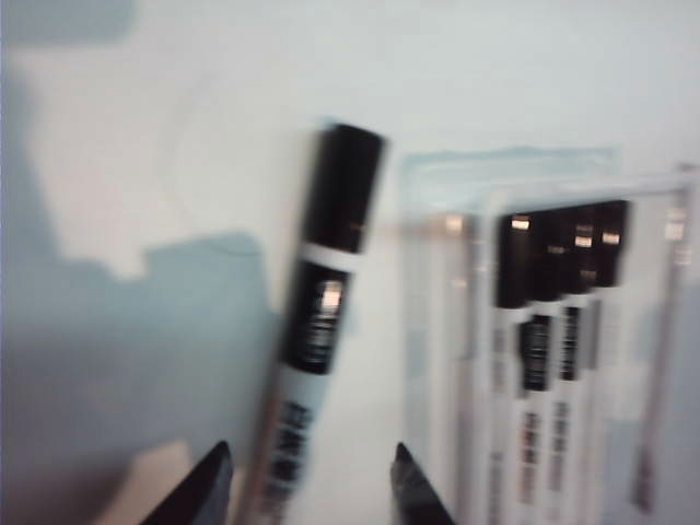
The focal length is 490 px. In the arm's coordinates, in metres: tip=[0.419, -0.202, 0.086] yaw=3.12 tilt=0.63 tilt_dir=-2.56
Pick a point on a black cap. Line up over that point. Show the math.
Black cap: pixel (351, 150)
Going straight down, the gripper lands at: (239, 381)
Offset right in the picture ~ 0.024 m
Offset up in the picture ~ 0.061 m
Picture right, in the arm's axes = (cos(yaw), sin(yaw)) = (cos(3.12), sin(3.12)) = (-1.000, 0.022)
Picture up, in the arm's axes = (-sin(yaw), cos(yaw)) = (-0.022, -1.000)
Move = offset right * picture right + offset up * picture up = 0.024 * (-1.000, 0.022) + 0.061 * (-0.022, -1.000) = (-0.025, -0.060) m
Target = tip + move = (0.419, -0.202) + (-0.025, -0.060) = (0.394, -0.262) m
Distance to move = sqrt((-0.025)**2 + (-0.060)**2) = 0.065 m
Lined up already (within 0.02 m)? 0.065 >= 0.02, so no
